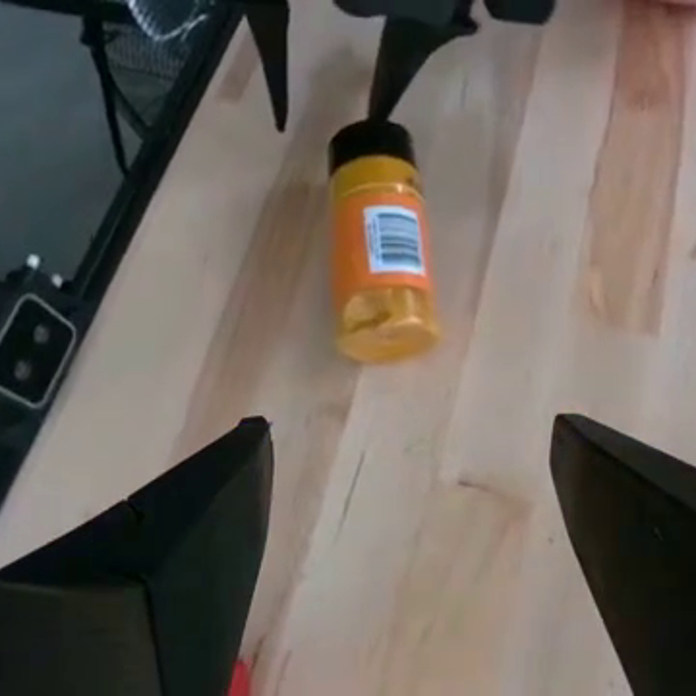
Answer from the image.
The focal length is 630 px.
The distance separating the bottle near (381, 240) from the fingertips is 7.1 in.
